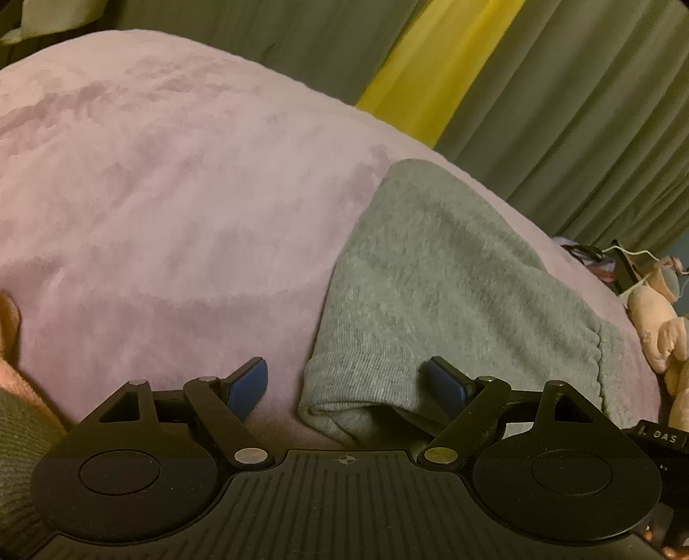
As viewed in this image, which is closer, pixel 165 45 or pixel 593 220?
pixel 165 45

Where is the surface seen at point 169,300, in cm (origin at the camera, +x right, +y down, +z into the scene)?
(-10.3, 0.8, 16.8)

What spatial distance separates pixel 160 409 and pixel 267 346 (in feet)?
0.33

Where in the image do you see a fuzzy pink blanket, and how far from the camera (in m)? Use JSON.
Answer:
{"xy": [172, 194], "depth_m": 0.211}

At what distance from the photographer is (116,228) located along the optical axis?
0.17 meters

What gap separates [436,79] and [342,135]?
785 mm

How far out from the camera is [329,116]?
381 mm

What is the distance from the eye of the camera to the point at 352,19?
796 mm

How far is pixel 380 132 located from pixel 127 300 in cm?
39.8

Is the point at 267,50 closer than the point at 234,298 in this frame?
No

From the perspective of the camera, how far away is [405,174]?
255 millimetres

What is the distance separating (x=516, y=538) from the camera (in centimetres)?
3.6

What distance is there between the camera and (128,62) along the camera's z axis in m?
0.28

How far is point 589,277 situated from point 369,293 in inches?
25.74

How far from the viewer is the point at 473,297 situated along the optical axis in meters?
0.21

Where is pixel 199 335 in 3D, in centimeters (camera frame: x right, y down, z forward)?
(-8.2, 2.7, 16.6)

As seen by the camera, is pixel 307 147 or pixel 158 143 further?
pixel 307 147

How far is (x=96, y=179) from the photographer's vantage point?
18.1 cm
